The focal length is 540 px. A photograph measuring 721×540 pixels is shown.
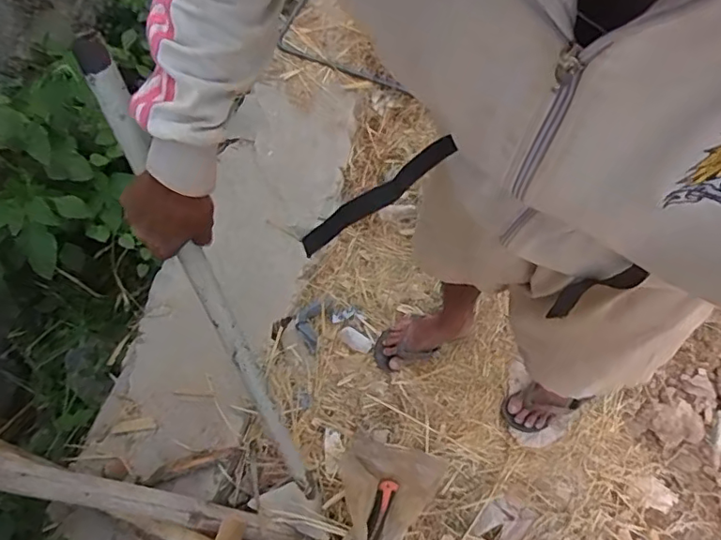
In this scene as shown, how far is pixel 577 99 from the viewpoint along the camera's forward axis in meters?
0.218

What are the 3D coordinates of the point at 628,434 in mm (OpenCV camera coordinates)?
(641, 394, 1293)

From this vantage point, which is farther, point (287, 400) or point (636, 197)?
point (287, 400)

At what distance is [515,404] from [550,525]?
0.277m

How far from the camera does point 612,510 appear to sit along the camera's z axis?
1255 mm

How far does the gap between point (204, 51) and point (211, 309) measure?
0.345 m

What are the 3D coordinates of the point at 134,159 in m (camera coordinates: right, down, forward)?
(-0.230, -0.112, 0.551)

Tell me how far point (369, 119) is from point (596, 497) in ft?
3.667

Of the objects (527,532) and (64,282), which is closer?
(527,532)

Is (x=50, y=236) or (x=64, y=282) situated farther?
(x=64, y=282)

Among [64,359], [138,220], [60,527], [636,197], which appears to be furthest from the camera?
[64,359]

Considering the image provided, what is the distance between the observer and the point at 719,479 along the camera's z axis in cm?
125.7

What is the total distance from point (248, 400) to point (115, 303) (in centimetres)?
71.0

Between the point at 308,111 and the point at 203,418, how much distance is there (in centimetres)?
88.4

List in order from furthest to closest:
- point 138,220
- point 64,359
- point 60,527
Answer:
point 64,359 → point 60,527 → point 138,220

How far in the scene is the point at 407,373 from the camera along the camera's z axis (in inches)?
53.13

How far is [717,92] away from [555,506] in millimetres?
1272

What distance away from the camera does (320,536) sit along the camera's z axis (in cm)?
120.1

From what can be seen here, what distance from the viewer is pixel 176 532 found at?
111.2 centimetres

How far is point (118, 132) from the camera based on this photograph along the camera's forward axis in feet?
1.735

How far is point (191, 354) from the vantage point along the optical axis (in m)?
1.322

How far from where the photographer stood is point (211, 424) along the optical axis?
1260 mm

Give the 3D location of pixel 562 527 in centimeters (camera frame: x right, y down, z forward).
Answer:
(46.3, 58.9, 123.5)
